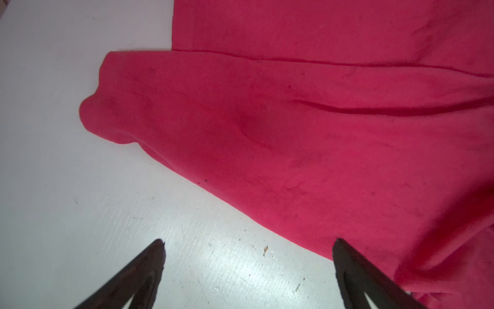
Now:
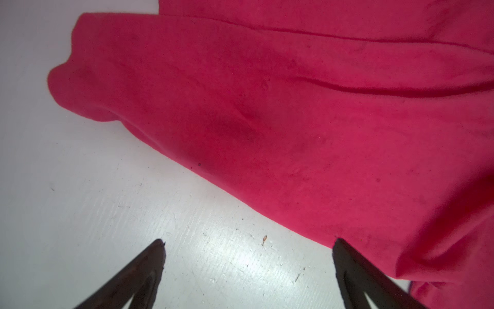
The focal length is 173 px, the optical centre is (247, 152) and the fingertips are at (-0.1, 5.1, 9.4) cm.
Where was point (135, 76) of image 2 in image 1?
[151, 103]
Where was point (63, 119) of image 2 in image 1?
[88, 141]
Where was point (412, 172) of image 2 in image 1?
[406, 186]
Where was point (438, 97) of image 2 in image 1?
[427, 115]
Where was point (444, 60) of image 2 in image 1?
[431, 81]
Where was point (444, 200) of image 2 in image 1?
[440, 212]
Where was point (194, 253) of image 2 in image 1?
[200, 262]
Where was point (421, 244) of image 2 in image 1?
[418, 255]
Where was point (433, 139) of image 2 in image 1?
[423, 154]
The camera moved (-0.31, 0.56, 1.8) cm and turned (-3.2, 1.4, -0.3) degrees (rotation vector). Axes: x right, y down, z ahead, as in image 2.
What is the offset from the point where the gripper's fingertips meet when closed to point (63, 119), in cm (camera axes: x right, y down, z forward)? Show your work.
Same point in image 1: (88, 141)
Lens distortion: small
Corrected for the turn = (88, 141) rotated by (3.2, -1.4, 0.3) degrees = (79, 130)
Shift in x = 79 - 63 = 16 px
Pixels from centre = 79 - 247 = -168 px
Depth = (focal length × move right - pixels from centre × move ahead) / shift = (173 × (-0.31) - (-168) × 1.8) / 16 = (-53.63 - (-302.4)) / 16 = 248.77 / 16 = 15.5 cm
Right of the camera ≈ -16.6 cm
Down from the camera ≈ -2.7 cm
Offset = (right, down, depth) - fingertips = (-16.6, -2.7, 15.5) - (-0.1, 5.1, 9.4) = (-16.5, -7.8, 6.1) cm
Between the fingers? no
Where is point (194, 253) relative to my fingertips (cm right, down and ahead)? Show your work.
Same point in image 1: (200, 262)
Lens distortion: small
Corrected for the turn = (200, 262) rotated by (3.2, -1.4, 0.3) degrees = (197, 249)
Shift in y = 249 - 253 = -4 px, too small to triangulate
Depth by eye ≈ 17.0 cm
Right of the camera ≈ -5.2 cm
Down from the camera ≈ 9.3 cm
Offset = (right, down, depth) - fingertips = (-5.2, 9.3, 17.0) - (-0.1, 5.1, 9.4) = (-5.1, 4.2, 7.6) cm
Between the fingers? no
